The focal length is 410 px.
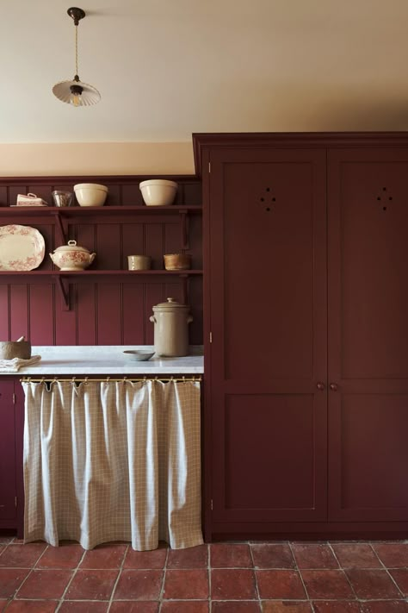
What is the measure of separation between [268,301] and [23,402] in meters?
1.46

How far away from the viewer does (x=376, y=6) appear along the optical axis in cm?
171

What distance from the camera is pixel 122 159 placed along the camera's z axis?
295 centimetres

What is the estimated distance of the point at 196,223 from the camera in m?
2.87

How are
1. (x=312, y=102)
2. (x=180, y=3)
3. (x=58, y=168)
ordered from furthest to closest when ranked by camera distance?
(x=58, y=168) → (x=312, y=102) → (x=180, y=3)

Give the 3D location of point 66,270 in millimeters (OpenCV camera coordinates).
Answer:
(-895, -236, 2680)

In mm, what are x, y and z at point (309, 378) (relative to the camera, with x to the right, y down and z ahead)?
(570, 391, 2221)

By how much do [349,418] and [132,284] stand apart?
64.2 inches

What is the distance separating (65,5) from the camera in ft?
5.54

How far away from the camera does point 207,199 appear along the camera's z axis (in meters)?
2.21

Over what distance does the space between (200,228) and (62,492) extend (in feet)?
6.05

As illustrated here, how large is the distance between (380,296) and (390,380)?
1.51ft

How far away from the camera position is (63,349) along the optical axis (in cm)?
286

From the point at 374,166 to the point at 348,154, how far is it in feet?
0.52

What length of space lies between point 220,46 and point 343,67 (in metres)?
0.67

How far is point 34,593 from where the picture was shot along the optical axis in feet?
6.16

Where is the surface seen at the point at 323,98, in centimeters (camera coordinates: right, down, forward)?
(70, -122, 242)

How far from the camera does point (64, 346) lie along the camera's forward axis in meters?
2.89

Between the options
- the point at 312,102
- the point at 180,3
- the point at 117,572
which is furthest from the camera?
the point at 312,102

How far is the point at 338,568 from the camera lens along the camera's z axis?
2.03 m

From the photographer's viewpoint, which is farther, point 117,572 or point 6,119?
point 6,119

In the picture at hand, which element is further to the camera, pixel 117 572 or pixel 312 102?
pixel 312 102

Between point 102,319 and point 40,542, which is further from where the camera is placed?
point 102,319
